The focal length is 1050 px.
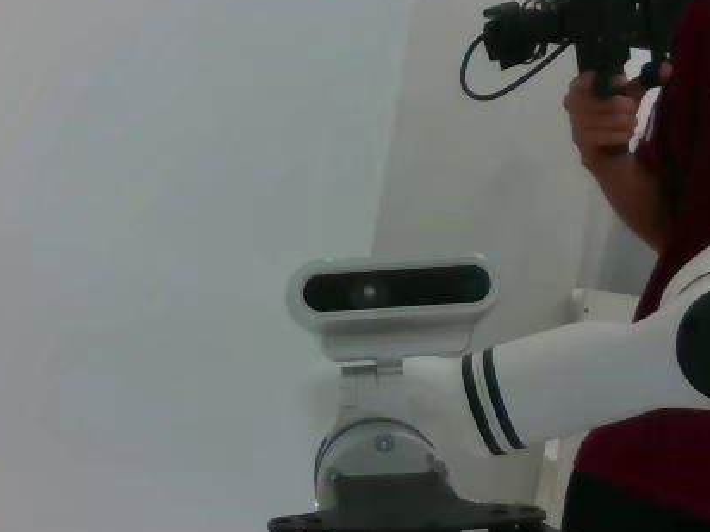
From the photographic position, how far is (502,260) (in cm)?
198.1

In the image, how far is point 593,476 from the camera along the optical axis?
119.4 cm

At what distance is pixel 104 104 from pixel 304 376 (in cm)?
29.6

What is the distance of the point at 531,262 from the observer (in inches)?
78.34

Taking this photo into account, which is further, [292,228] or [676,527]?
[676,527]

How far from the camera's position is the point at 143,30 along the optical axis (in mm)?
918

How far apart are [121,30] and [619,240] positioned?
1.428 meters

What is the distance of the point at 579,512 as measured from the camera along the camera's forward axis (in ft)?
3.956

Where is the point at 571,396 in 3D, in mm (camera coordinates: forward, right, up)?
(578, 117, -71)

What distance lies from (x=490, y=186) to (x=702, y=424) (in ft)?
3.039

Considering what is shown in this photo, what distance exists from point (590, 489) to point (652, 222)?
324 mm

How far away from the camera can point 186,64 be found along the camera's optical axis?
0.919 m

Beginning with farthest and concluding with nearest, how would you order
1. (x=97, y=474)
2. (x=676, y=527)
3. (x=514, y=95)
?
(x=514, y=95) → (x=676, y=527) → (x=97, y=474)

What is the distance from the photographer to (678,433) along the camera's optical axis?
112.1 centimetres

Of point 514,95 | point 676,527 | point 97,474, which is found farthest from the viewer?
point 514,95

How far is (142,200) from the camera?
2.993 ft

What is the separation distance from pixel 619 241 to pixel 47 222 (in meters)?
1.463

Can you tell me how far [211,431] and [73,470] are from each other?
12.4 cm

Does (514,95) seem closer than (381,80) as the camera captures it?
No

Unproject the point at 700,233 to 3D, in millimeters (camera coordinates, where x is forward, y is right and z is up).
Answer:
(1209, 386, 36)

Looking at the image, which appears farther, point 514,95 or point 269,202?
point 514,95

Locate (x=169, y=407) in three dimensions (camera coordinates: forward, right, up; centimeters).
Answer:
(90.6, -16.1, -12.3)

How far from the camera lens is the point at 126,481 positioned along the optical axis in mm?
900
